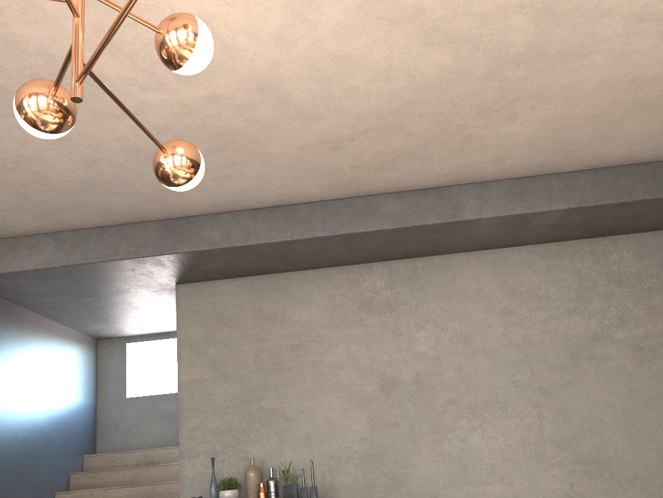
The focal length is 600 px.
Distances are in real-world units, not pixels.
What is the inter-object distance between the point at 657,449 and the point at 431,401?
70.8 inches

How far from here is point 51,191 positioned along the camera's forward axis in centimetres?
424

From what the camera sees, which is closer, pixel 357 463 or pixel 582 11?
pixel 582 11

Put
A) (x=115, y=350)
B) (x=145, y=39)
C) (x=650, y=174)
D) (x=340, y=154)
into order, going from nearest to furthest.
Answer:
(x=145, y=39)
(x=340, y=154)
(x=650, y=174)
(x=115, y=350)

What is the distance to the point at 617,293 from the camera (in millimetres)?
5039

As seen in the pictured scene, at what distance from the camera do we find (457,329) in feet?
16.6

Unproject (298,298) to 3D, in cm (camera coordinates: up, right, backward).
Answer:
(-44, -29, -526)

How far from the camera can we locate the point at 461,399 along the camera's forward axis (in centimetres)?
484

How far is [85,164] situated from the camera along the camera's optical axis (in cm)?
395

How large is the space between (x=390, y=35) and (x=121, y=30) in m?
1.27

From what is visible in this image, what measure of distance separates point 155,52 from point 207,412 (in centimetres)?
304

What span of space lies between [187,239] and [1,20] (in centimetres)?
220

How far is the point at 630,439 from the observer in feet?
15.2

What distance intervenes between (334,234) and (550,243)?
1.99 m

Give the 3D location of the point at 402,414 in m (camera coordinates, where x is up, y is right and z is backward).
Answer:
(-1.36, 0.59, -4.84)

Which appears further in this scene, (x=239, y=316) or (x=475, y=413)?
(x=239, y=316)

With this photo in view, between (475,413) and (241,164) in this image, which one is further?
(475,413)

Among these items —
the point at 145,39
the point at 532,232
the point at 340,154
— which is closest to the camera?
the point at 145,39

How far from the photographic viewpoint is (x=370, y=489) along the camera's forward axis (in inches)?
183

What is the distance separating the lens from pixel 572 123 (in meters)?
4.01

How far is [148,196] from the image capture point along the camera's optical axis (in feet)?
14.5

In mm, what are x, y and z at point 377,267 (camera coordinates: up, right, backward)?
(-164, 408, -5302)

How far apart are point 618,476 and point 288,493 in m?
2.59
